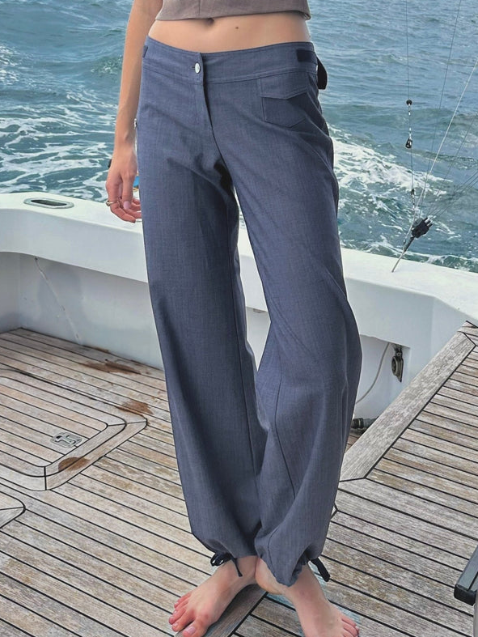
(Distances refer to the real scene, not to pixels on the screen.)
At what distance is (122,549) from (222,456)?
29.6 inches

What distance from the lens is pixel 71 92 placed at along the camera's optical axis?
25.9 ft

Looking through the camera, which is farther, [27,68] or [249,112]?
[27,68]

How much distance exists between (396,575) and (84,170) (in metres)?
4.98

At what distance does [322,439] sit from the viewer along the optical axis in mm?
906

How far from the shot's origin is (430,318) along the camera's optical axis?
2155 mm

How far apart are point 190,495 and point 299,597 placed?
196mm

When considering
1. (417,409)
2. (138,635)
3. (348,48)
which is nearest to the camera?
(138,635)

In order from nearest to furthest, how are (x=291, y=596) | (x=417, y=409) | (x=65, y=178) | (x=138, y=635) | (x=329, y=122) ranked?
(x=291, y=596) → (x=138, y=635) → (x=417, y=409) → (x=65, y=178) → (x=329, y=122)

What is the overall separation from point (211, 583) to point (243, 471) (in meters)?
0.20

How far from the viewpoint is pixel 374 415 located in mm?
2322

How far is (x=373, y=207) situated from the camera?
5.94 m

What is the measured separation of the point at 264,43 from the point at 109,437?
149 cm

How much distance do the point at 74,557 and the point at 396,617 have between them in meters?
0.75

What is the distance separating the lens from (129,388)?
2464mm

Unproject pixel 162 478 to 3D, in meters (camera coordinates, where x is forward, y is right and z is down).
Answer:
(1.96, -0.18, 0.38)

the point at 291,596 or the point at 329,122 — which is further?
the point at 329,122

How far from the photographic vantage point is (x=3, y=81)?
7139 millimetres

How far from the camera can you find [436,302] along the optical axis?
2.14 m

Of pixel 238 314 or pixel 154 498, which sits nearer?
pixel 238 314

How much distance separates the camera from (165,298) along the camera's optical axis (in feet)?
3.12

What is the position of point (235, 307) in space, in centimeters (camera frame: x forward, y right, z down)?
(98, 0, -1)

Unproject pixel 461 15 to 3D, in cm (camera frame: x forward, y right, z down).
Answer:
(911, 243, -331)
